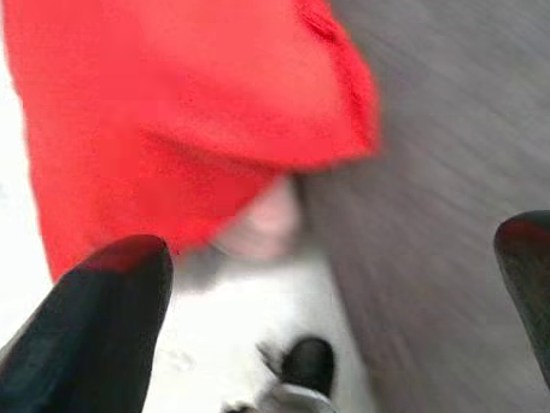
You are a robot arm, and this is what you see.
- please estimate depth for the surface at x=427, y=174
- 22.7 cm
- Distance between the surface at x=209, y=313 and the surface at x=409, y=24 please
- 51.2 cm
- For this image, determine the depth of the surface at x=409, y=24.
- 23.1 cm
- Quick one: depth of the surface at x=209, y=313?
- 66.4 cm
